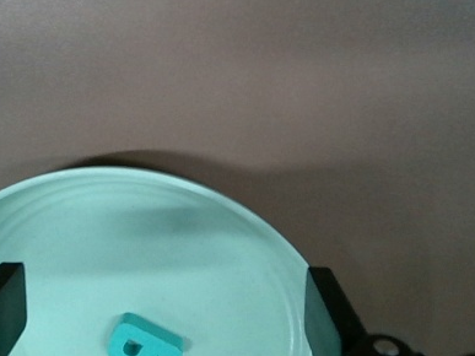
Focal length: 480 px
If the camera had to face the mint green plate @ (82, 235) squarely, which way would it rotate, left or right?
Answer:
left
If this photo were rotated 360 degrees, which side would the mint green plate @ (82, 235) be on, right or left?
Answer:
left
